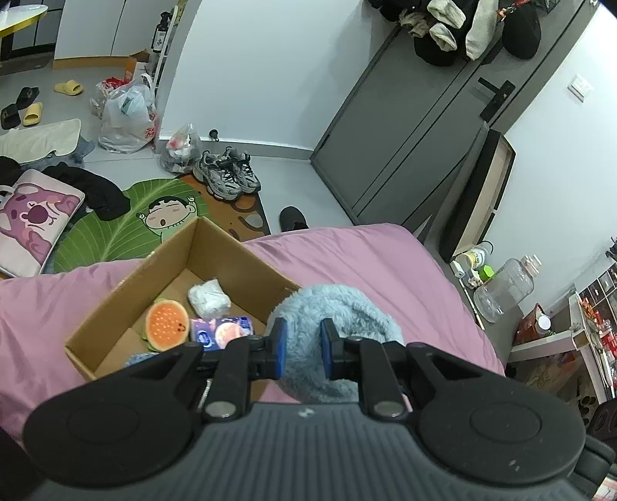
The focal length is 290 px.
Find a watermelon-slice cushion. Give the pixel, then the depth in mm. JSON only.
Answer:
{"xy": [166, 325], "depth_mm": 266}

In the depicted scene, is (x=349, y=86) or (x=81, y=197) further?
(x=349, y=86)

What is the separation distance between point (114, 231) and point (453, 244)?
3.438 ft

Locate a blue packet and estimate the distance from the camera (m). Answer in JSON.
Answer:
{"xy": [225, 331], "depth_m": 0.297}

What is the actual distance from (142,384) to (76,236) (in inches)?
36.37

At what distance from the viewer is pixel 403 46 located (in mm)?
1050

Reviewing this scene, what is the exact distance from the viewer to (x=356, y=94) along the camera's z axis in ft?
4.368

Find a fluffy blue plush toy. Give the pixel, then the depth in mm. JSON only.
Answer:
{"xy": [335, 308], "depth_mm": 157}

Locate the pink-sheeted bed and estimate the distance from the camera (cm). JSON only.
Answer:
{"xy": [358, 266], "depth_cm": 50.2}

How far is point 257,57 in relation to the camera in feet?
3.165

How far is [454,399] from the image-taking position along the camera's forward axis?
0.192 feet

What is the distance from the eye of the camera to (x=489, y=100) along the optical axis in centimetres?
82.5

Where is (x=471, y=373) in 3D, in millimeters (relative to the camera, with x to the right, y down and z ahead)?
(50, 35, 71)

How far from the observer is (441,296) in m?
0.562

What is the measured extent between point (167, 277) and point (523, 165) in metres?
1.141

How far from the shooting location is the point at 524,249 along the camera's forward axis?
84.2cm

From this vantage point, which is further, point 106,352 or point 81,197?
point 81,197

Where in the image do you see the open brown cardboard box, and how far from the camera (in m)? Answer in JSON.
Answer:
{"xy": [115, 308], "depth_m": 0.217}

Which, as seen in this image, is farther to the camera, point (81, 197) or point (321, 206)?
point (321, 206)

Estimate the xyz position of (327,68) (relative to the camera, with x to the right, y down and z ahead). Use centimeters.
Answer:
(10.7, -90.2, 115.0)

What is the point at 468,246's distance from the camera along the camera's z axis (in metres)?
0.858

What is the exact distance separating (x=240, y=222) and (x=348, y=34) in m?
1.000
